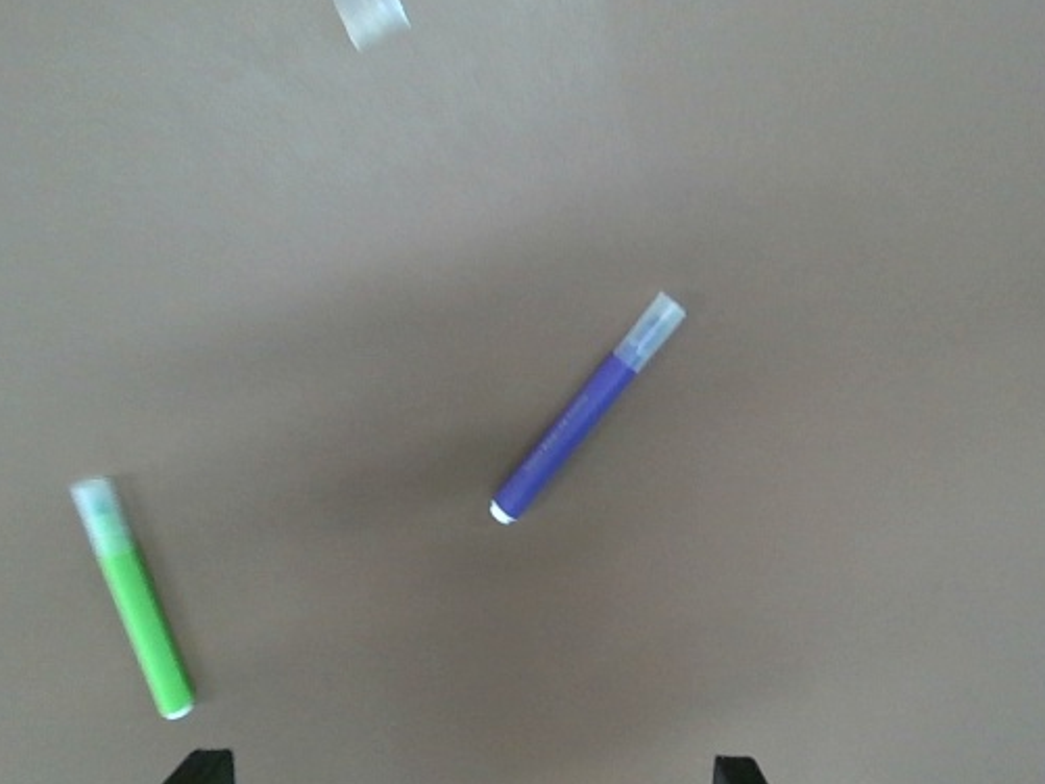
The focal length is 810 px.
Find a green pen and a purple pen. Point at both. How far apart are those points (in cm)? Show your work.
Green pen: pixel (132, 599), depth ~ 38.7 cm
Purple pen: pixel (582, 411), depth ~ 37.6 cm
Gap across the image ~ 23.4 cm
Depth gap = 38.7 - 37.6 = 1.1 cm
Total distance = sqrt(gap across the image**2 + depth gap**2) = sqrt(23.4**2 + 1.1**2) = 23.4 cm
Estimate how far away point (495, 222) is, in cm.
34.7
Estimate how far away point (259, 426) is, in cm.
36.9
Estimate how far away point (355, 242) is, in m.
0.345
